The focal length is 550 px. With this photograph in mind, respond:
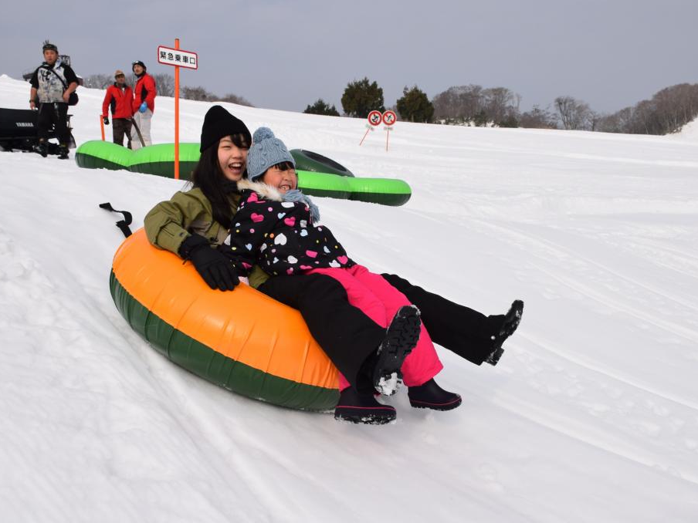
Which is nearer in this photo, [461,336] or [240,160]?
[461,336]

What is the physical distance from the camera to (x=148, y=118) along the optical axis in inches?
380

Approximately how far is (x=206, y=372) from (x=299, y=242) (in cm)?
69

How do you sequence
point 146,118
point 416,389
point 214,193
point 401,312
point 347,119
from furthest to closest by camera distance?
1. point 347,119
2. point 146,118
3. point 214,193
4. point 416,389
5. point 401,312

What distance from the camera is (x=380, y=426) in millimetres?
2492

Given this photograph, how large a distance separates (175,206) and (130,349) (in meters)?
0.71

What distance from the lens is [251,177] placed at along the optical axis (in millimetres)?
2794

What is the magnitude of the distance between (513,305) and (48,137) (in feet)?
23.6

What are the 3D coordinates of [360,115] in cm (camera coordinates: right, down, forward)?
(75, -913, 3457)

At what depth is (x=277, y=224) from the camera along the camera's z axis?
2.51 m

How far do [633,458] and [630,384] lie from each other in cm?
96

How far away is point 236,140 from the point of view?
9.58 ft

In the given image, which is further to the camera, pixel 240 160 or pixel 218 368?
pixel 240 160

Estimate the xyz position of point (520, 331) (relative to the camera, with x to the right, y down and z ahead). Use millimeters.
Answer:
(1247, 510, 4042)

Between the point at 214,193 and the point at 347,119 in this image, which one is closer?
the point at 214,193

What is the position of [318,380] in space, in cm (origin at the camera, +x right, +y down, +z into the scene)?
(-12, 48, 221)

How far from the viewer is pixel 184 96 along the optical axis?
46.8m

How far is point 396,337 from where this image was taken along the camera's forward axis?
74.6 inches

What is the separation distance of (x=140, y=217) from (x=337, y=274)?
2.45 metres

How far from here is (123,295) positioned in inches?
96.9

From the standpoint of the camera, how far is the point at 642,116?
47017mm

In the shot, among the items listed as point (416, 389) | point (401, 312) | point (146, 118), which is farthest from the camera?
point (146, 118)

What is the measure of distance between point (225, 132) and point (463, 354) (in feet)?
5.36
